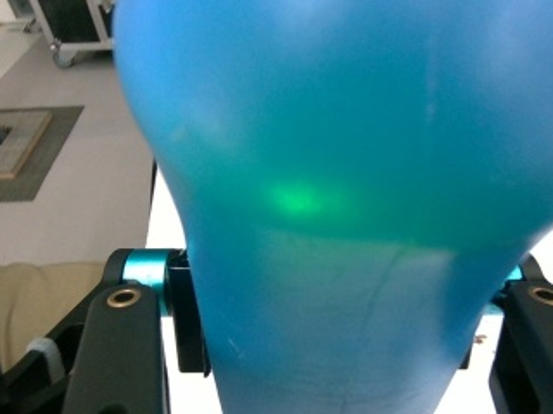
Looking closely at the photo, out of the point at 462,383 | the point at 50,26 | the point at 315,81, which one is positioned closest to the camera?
the point at 315,81

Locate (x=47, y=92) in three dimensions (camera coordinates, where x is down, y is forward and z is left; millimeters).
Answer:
(-603, 1938, 1201)

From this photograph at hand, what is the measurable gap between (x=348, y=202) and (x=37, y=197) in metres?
1.62

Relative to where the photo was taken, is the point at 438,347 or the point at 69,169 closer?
the point at 438,347

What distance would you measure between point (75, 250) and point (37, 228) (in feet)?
0.66

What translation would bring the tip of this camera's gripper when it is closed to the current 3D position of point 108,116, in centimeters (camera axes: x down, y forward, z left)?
(-43.9, 165.9, 81.0)

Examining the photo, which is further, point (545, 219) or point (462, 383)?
point (462, 383)

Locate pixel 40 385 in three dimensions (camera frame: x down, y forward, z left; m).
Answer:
(0.032, 0.065, 0.042)

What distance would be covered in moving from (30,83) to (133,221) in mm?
1314

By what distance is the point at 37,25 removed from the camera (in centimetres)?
251.6

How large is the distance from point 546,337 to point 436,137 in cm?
4.4

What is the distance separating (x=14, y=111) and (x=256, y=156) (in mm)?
2223

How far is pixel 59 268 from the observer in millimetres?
449

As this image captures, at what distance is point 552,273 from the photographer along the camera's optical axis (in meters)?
0.30

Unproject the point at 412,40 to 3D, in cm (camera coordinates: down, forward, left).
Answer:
(-1.7, 3.7, -1.3)

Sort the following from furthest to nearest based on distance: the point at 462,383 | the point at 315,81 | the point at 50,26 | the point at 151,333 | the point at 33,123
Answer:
the point at 50,26
the point at 33,123
the point at 462,383
the point at 151,333
the point at 315,81

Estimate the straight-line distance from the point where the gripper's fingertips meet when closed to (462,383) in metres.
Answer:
0.20

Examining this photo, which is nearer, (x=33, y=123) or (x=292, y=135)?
(x=292, y=135)

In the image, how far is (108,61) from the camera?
2.19 m

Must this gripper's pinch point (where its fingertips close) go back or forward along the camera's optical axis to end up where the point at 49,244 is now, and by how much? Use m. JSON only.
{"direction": "forward", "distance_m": 1.124}

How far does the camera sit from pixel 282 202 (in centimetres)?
4.4

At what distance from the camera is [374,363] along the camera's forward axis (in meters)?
0.06

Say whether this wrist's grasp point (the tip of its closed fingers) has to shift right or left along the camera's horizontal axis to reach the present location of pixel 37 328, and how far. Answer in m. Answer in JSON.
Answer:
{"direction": "left", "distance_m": 0.259}

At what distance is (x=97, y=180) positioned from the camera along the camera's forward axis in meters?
1.46

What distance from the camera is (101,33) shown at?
2.17m

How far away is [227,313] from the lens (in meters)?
0.06
